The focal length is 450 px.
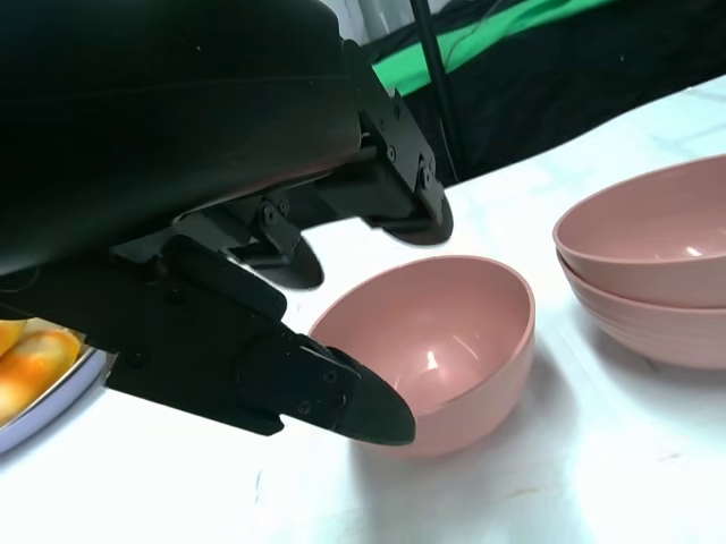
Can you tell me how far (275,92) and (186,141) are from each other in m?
0.02

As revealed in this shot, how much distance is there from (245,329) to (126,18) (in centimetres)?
5.8

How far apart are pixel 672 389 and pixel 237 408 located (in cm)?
19.8

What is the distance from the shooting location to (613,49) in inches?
27.80

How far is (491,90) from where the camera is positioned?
0.73 meters

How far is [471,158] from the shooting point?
773mm

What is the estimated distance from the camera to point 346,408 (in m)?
0.11

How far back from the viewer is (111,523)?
10.11 inches

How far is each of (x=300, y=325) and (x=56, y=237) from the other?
0.31 meters

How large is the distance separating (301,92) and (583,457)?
18.9 cm

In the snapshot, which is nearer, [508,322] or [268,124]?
[268,124]

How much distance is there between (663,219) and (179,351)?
0.833 ft

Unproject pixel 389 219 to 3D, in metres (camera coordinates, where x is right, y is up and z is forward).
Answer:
(0.006, 0.016, 0.136)

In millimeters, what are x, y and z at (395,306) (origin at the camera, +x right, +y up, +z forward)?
(15, -20, 262)

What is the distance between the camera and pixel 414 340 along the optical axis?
0.26 metres

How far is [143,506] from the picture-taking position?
0.26 metres

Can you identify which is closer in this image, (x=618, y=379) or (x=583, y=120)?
(x=618, y=379)

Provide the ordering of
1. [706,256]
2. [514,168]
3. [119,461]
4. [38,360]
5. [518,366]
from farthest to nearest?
[514,168] > [38,360] > [119,461] > [518,366] > [706,256]

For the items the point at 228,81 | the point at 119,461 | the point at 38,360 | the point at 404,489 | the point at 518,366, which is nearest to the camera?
the point at 228,81

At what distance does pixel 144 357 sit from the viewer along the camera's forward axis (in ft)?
0.27

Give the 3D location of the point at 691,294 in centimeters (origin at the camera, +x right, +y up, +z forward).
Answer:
(11.4, -0.8, 15.7)

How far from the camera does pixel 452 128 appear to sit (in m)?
0.73

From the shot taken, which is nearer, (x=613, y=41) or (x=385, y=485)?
(x=385, y=485)
